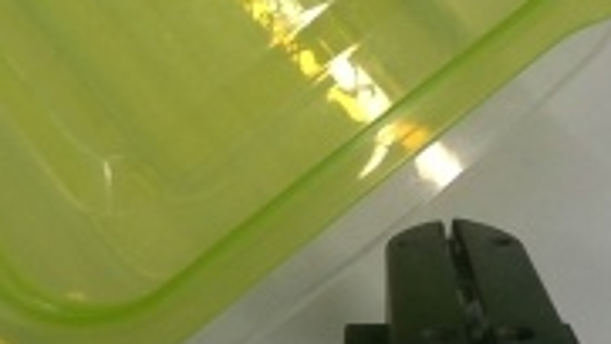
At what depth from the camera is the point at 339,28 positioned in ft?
0.52

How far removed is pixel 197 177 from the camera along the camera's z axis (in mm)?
150

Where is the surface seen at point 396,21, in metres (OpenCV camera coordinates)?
(0.020, -0.031, 0.157)

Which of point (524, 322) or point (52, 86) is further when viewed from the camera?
point (52, 86)

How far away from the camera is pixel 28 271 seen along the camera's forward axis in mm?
142

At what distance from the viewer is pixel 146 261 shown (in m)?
0.14

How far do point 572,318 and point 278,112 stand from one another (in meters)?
0.07

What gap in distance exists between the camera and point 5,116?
0.15 m

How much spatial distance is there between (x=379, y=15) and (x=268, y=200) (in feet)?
0.15

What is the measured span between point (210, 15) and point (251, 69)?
0.01 meters

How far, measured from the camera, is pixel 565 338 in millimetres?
76

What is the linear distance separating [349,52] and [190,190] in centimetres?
4.3

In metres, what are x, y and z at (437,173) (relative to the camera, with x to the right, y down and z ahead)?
(0.026, 0.000, 0.143)

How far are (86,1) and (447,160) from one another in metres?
0.08

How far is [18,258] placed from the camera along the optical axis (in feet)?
0.47

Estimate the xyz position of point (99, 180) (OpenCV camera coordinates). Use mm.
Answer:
(-40, 2, 149)

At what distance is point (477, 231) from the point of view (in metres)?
0.11

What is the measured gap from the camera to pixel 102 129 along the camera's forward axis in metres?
0.15

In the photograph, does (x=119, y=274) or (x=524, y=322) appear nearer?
(x=524, y=322)

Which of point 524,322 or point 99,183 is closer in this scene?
point 524,322

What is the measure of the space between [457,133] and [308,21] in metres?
0.04
